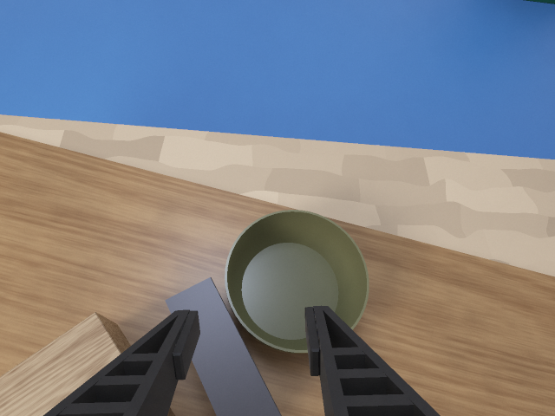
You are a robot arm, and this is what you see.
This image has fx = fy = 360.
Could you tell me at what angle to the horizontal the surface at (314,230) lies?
75 deg
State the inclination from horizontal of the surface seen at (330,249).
66 deg
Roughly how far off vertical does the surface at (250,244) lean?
20 deg
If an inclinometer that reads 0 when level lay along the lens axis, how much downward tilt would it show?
62 deg
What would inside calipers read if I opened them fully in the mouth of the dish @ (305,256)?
4 in
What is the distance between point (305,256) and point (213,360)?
5 in
